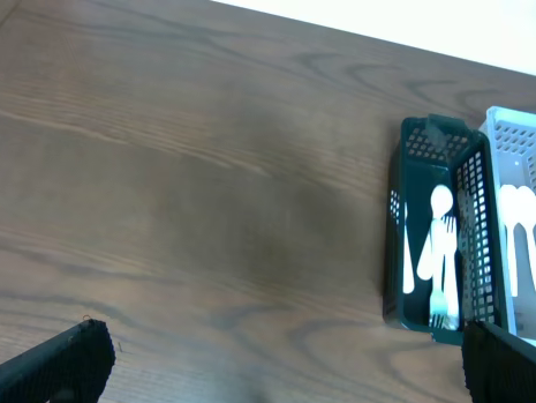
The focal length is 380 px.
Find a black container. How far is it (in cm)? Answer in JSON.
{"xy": [443, 150], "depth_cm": 56.2}
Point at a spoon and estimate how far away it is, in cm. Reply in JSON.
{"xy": [529, 214], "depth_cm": 55.5}
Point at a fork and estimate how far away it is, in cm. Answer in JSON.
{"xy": [437, 300], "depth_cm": 49.4}
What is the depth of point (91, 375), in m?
0.087
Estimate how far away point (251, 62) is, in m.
0.653
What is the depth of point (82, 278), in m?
0.474
